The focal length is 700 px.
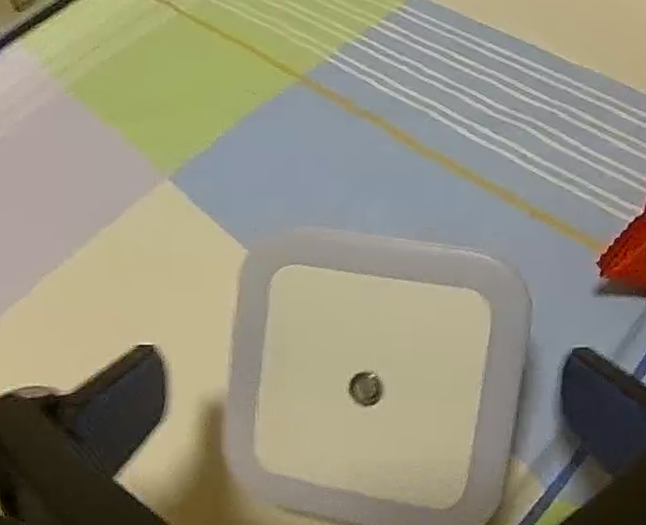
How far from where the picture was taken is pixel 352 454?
0.141 meters

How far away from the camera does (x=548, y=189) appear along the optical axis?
212 millimetres

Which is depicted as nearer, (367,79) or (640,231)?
(640,231)

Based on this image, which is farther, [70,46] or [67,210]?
[70,46]

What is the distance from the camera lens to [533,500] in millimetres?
154

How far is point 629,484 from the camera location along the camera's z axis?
2.91 inches

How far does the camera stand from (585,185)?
211mm

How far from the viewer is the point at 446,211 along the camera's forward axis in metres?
0.215

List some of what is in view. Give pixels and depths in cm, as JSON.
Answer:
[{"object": "white square night-light plug", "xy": [378, 387], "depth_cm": 14.1}]

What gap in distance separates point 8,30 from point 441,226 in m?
0.271

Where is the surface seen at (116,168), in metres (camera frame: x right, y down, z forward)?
(-0.079, -0.035, 0.259)

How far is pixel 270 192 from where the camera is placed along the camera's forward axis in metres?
0.235

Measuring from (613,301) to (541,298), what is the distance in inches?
0.81

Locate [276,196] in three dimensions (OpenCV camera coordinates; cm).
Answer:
(-1.6, -2.2, 23.4)

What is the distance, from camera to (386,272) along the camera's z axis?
140 mm

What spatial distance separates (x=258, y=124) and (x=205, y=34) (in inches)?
3.16

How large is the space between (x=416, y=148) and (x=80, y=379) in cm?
13.4

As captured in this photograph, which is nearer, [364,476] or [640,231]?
[364,476]
